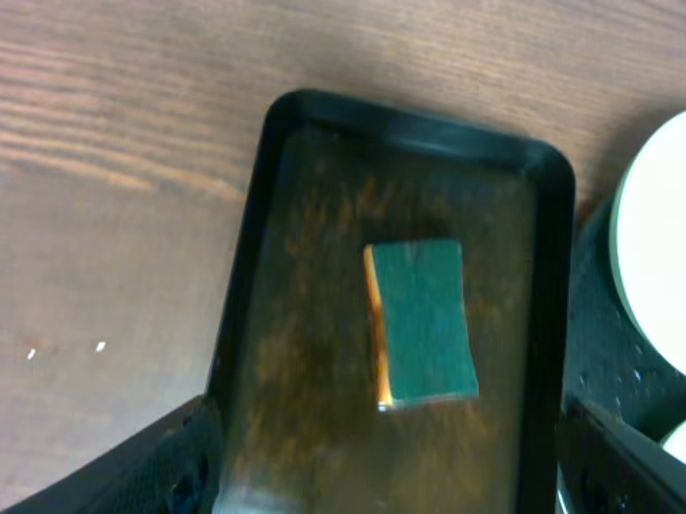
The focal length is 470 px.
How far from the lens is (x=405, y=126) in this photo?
278 millimetres

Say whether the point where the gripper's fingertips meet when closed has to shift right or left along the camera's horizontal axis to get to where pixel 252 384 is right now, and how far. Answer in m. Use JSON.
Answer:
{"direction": "left", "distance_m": 0.059}

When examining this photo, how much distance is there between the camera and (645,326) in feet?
0.870

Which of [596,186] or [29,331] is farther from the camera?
[596,186]

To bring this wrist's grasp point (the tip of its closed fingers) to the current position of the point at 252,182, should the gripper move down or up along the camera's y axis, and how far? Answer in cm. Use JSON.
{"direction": "up", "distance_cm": 7.3}

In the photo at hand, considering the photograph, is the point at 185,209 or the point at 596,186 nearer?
the point at 185,209

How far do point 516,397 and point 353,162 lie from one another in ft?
0.585

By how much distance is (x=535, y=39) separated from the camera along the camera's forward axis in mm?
332

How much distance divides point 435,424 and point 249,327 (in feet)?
0.399

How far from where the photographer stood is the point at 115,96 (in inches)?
11.68

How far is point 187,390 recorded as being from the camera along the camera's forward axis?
0.265 metres

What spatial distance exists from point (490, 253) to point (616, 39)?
0.209m

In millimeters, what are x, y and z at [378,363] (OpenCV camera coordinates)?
(20, 59, 257)

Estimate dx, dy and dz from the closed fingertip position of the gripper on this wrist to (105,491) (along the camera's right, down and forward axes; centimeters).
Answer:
(-4.0, -0.4, -3.2)

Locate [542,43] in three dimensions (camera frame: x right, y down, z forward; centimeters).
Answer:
(14.9, -16.0, 33.1)

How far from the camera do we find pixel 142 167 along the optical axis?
0.289 m

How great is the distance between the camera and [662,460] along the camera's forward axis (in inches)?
2.48

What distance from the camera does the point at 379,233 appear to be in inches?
11.36

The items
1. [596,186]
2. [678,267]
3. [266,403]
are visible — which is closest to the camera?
[266,403]

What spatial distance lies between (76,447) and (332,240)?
0.175 m

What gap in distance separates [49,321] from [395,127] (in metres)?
0.222

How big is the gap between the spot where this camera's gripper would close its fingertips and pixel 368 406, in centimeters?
18.0

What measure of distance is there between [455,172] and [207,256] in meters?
0.164

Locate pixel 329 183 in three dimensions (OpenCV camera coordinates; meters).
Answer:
(-0.008, -0.046, 0.293)

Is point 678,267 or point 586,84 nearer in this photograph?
point 678,267

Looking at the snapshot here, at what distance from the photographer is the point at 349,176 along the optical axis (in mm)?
295

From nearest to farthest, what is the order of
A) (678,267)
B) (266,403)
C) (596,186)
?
(266,403), (678,267), (596,186)
